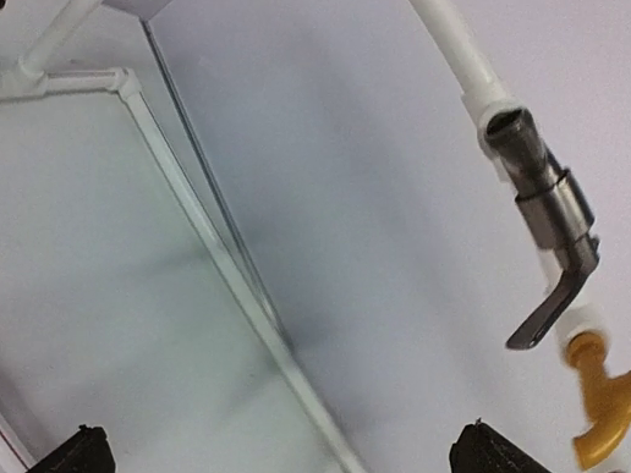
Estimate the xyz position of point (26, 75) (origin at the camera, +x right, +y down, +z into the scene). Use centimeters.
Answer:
(-28.6, -16.5, 33.1)

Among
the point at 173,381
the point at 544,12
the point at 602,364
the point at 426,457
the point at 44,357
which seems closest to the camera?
the point at 602,364

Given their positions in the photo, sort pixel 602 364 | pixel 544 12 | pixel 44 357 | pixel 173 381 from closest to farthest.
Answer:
pixel 602 364, pixel 44 357, pixel 173 381, pixel 544 12

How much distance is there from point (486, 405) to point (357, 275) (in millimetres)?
296

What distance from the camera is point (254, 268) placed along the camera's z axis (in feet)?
2.280

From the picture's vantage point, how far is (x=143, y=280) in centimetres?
44.0

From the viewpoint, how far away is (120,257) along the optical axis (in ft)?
1.395

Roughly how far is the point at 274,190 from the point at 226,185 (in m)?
0.089

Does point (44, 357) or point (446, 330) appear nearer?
point (44, 357)

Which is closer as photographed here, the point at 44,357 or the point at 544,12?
the point at 44,357

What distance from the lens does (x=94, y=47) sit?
0.518 m

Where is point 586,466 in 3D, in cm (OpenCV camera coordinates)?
(14.0, 11.4, 16.2)

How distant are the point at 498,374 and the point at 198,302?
452 millimetres

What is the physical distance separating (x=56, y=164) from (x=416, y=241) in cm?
48.1

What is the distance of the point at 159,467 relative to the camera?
348mm

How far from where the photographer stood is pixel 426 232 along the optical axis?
0.596 metres

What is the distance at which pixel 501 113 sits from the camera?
22.2 centimetres

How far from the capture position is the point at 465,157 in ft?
1.836

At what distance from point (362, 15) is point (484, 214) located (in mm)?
342

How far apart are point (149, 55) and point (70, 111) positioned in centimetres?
25.5

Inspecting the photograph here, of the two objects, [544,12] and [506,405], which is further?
[506,405]

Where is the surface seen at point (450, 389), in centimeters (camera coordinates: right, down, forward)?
(21.6, 23.9, 61.4)

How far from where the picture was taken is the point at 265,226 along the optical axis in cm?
68.2
